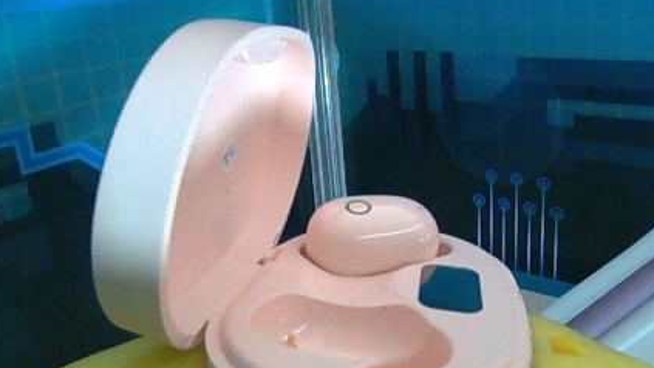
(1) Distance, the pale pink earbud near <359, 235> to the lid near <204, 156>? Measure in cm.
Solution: 2.5 cm
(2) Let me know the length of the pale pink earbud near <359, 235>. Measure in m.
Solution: 0.020 m
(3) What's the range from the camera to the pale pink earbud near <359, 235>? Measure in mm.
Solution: 86 mm
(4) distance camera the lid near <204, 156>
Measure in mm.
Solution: 75 mm
